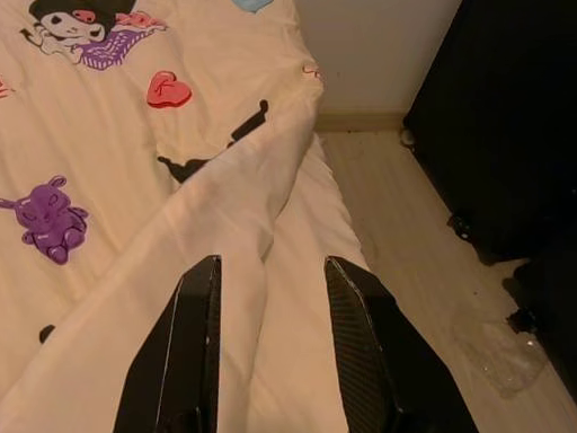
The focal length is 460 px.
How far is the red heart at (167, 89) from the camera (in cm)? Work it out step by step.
Real size ≈ 5.9 cm
Edges: (149, 89), (189, 89)
Size in the image = 189 − 149 = 40 px
Depth = focal length × real size / size in the image = 460 × 5.9 / 40 = 67.8 cm
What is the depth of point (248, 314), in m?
0.433
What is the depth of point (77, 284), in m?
0.454
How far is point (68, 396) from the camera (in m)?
0.345
